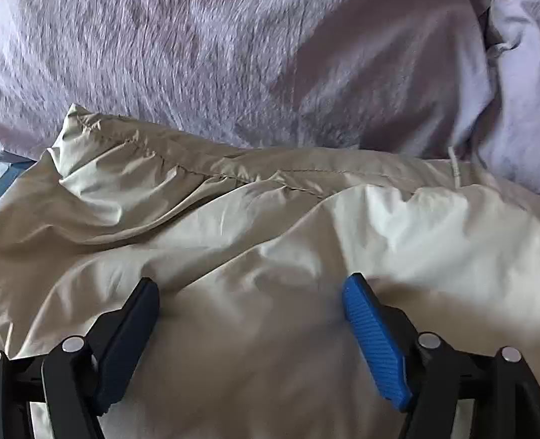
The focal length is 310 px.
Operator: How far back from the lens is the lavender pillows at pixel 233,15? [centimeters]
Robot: 18.2 cm.
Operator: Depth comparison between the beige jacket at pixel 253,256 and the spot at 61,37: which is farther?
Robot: The spot at 61,37.
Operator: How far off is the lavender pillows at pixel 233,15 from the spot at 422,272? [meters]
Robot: 0.198 m.
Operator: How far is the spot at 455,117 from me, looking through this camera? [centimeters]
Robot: 24.0 cm.
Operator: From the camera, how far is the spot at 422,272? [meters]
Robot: 0.113 m.
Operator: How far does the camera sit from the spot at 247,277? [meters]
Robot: 0.115 m.
